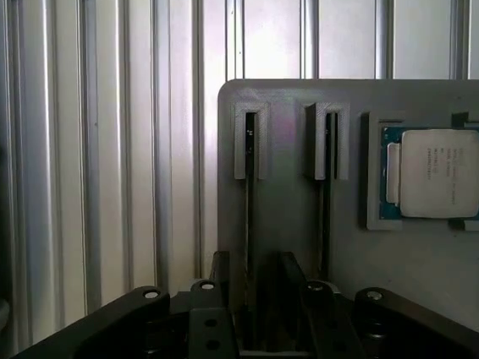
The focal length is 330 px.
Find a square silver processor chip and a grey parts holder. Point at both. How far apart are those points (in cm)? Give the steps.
Square silver processor chip: at (441, 160), depth: about 15.6 cm
Grey parts holder: at (315, 196), depth: about 17.3 cm
Offset in the image plane: about 5.9 cm
Depth offset = 17.3 - 15.6 = 1.7 cm
Straight-line distance = sqrt(offset in the image plane^2 + depth offset^2) = sqrt(5.9^2 + 1.7^2) = 6.1 cm
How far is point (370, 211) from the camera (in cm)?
16.2
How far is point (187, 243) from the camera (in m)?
0.183
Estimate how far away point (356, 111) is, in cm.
17.0
